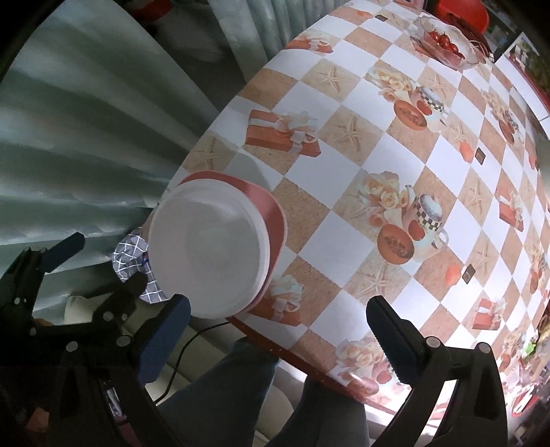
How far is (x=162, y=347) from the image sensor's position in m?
0.071

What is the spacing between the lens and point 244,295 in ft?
0.509

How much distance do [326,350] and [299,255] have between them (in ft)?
0.365

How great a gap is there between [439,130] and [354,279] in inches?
7.98

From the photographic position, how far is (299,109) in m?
0.202

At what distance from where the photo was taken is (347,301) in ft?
0.653

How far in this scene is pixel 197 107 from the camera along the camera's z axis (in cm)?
46.1

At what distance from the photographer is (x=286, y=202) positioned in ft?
0.683

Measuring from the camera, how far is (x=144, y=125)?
36.4cm

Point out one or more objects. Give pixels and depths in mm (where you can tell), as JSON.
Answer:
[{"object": "bowl", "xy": [206, 254]}, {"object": "plate", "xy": [271, 213], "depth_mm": 167}, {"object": "table", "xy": [343, 178], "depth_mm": 198}]

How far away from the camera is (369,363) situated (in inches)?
7.62

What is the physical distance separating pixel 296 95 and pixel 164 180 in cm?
52.5

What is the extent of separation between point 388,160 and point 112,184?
0.585m

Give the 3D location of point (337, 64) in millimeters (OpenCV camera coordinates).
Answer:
(76, -207, 190)

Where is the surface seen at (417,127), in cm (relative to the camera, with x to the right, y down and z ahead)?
(16.0, -12.0, 17.7)

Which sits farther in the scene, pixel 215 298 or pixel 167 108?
pixel 167 108

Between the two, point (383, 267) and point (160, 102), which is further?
point (160, 102)

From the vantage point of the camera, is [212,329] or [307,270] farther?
[212,329]
